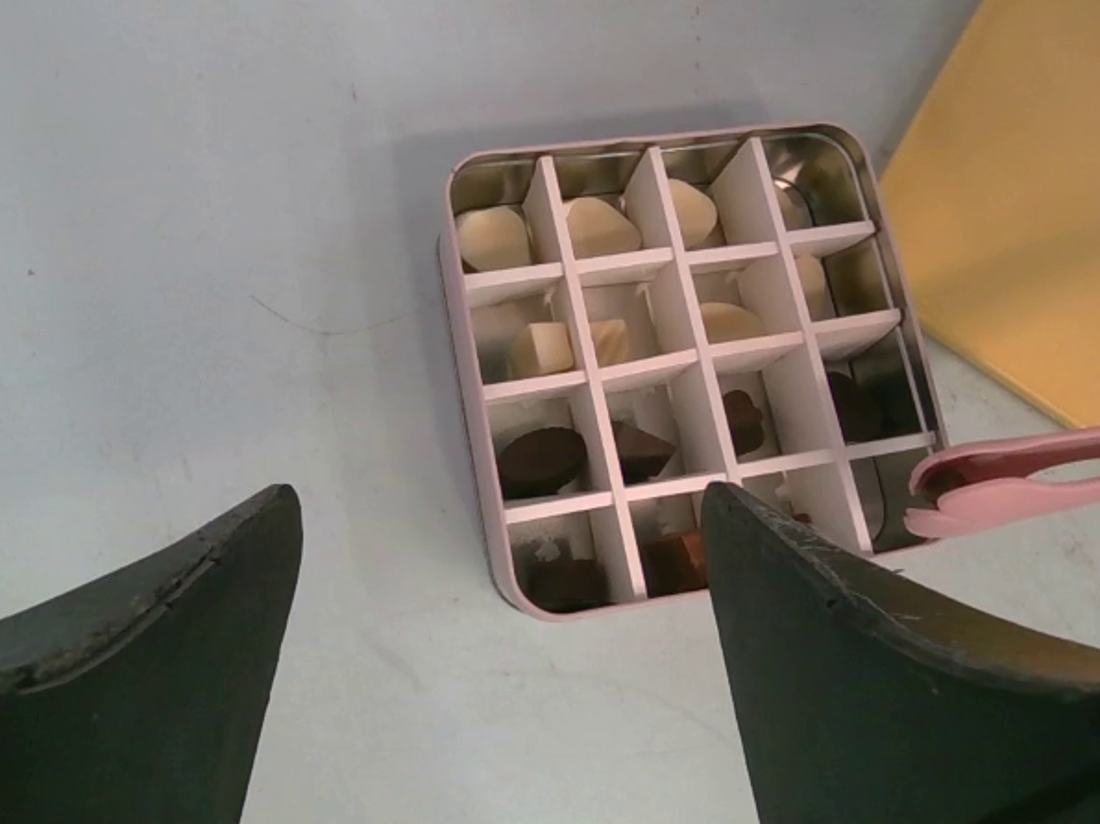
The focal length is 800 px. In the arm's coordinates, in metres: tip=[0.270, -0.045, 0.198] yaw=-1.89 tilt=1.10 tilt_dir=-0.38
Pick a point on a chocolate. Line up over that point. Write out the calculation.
Chocolate: at (542, 460)
Going straight down, the gripper lands at: (455, 543)
Offset right in the image ~ 0.033 m
Offset up in the image ~ 0.031 m
Image right, in the arm's axes = (cos(yaw), sin(yaw)) = (cos(-1.89), sin(-1.89)) = (-0.314, -0.949)
Image up, in the arm's axes = (-sin(yaw), cos(yaw)) = (0.949, -0.314)
Move = offset right * image right + offset up * image up = 0.033 * (-0.314, -0.949) + 0.031 * (0.949, -0.314) = (0.019, -0.041) m
New position = tip + move = (0.270, -0.045) + (0.019, -0.041) = (0.289, -0.086) m
Distance to move = sqrt(0.019**2 + (-0.041)**2) = 0.045 m
Lined up to begin with (within 0.02 m)? 0.045 >= 0.02, so no
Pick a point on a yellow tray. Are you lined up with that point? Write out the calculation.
Yellow tray: at (1086, 183)
Going straight down, the gripper lands at: (455, 543)
Offset right in the image ~ 0.327 m
Offset up in the image ~ 0.184 m
Image right, in the arm's axes = (cos(yaw), sin(yaw)) = (cos(-1.89), sin(-1.89)) = (-0.314, -0.949)
Image up, in the arm's axes = (-sin(yaw), cos(yaw)) = (0.949, -0.314)
Move = offset right * image right + offset up * image up = 0.327 * (-0.314, -0.949) + 0.184 * (0.949, -0.314) = (0.072, -0.368) m
New position = tip + move = (0.270, -0.045) + (0.072, -0.368) = (0.342, -0.413) m
Distance to move = sqrt(0.072**2 + (-0.368)**2) = 0.375 m
Lined up (within 0.02 m)? 0.375 >= 0.02, so no
